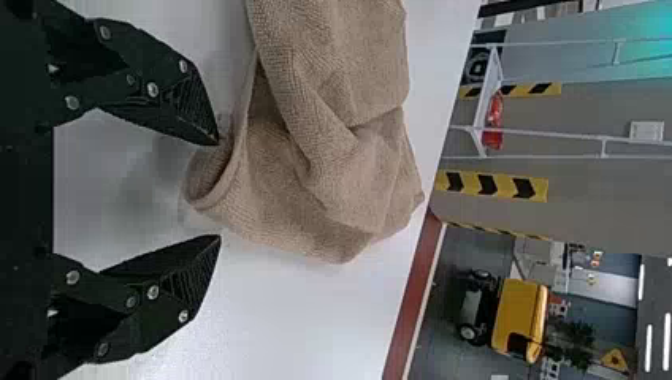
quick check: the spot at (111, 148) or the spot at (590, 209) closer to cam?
the spot at (111, 148)

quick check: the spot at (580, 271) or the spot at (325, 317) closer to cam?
the spot at (325, 317)

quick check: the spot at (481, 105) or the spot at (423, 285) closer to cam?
the spot at (481, 105)

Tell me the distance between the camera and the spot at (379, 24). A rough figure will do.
0.3 m

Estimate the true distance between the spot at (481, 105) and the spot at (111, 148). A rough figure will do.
1.8 m

